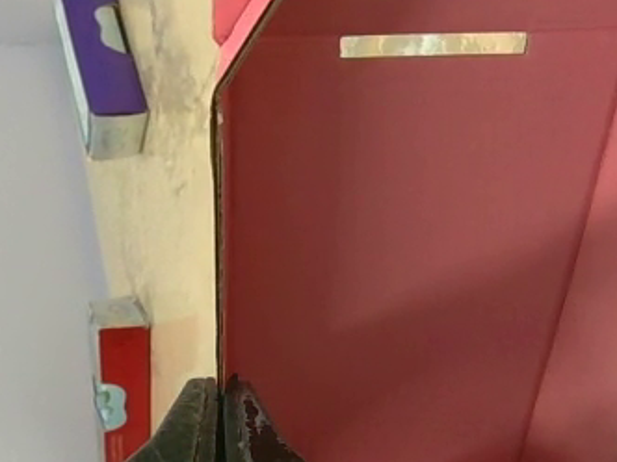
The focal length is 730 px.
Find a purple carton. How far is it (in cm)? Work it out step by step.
Location: (110, 99)
Endpoints: (64, 49), (122, 36)
Size in pixels = sqrt((122 - 64)^2 + (49 - 36)^2) = 59 px
Actual size ≈ 4.2 cm
Depth = focal length * actual size / size in pixels = 730 * 4.2 / 59 = 52.0 cm
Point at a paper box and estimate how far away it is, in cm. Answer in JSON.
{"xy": [515, 266], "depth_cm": 16.8}
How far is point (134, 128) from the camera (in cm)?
50.7
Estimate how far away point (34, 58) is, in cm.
85.8
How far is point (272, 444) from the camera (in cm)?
10.7
